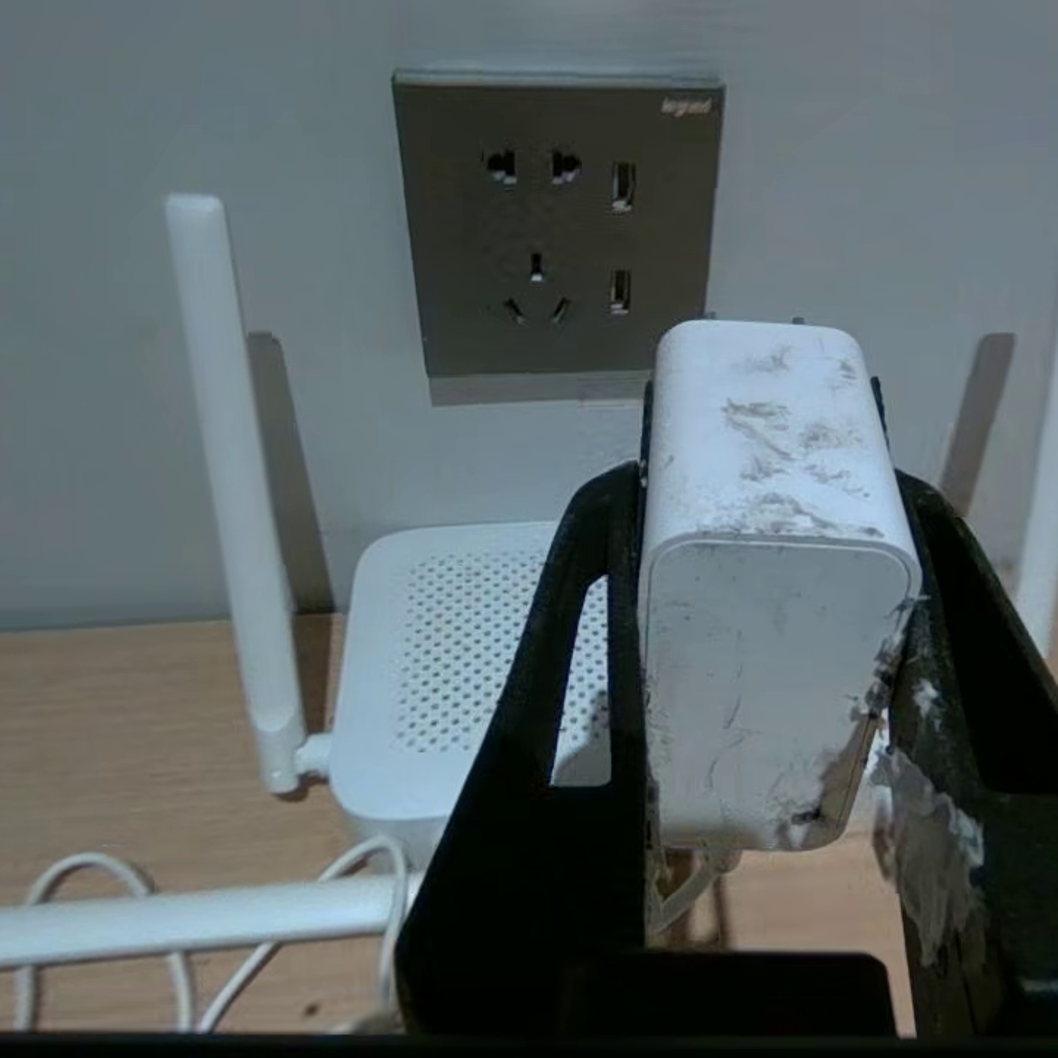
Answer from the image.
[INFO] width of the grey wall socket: 84 millimetres
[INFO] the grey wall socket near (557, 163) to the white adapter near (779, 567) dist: 201 millimetres
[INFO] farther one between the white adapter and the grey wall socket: the grey wall socket
